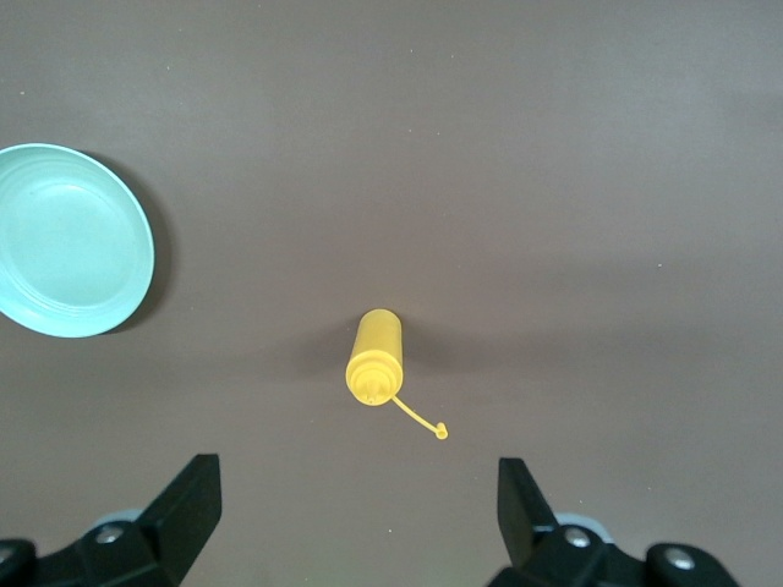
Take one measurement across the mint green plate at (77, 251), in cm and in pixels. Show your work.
Actual span ≈ 19.3 cm
Edges: (77, 152), (77, 336)
Span in pixels = 336 - 152 = 184 px
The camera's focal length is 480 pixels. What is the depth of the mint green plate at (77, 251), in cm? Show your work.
Depth = focal length × actual span / span in pixels = 480 × 19.3 / 184 = 50.3 cm
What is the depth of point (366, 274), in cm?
50.9
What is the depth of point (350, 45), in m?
0.451
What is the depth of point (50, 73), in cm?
45.9
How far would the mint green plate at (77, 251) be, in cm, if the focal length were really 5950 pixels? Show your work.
Depth = focal length × actual span / span in pixels = 5950 × 19.3 / 184 = 624.1 cm
